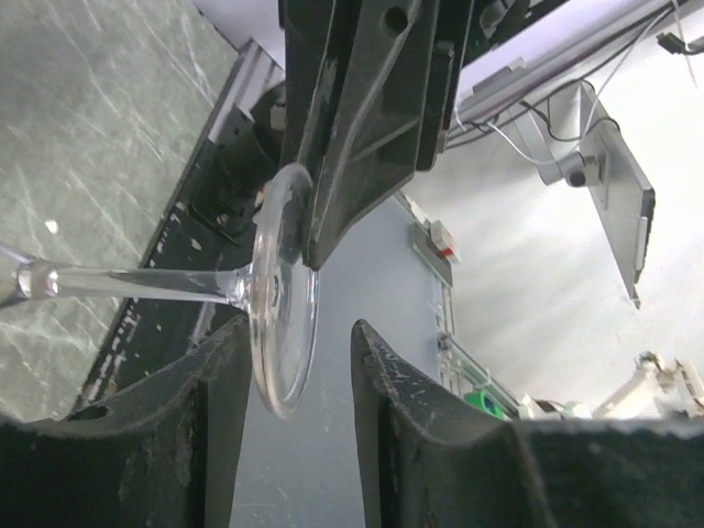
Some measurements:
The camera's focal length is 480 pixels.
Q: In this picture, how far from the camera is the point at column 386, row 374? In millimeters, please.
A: The point at column 386, row 374 lies at roughly 95mm from the camera.
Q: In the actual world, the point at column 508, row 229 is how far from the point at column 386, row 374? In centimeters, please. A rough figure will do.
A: The point at column 386, row 374 lies at a distance from the point at column 508, row 229 of about 121cm.
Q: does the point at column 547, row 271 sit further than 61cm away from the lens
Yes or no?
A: yes
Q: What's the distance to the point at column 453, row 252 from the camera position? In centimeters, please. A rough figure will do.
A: Seen from the camera, the point at column 453, row 252 lies at a depth of 100cm.
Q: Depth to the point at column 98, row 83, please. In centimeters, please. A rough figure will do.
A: From the viewpoint of this photo, the point at column 98, row 83 is 43cm away.
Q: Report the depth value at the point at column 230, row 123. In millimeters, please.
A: In camera coordinates, the point at column 230, row 123 has a depth of 571mm.
